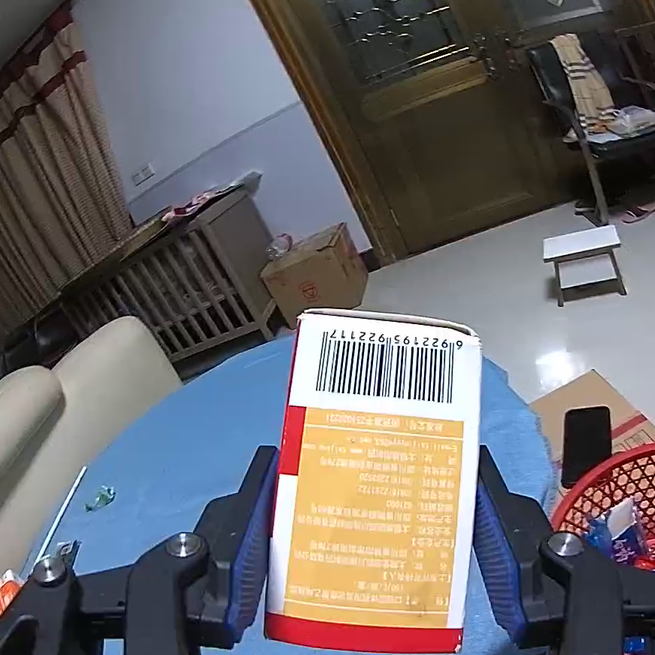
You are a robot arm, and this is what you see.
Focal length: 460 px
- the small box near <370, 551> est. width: 4.2 cm.
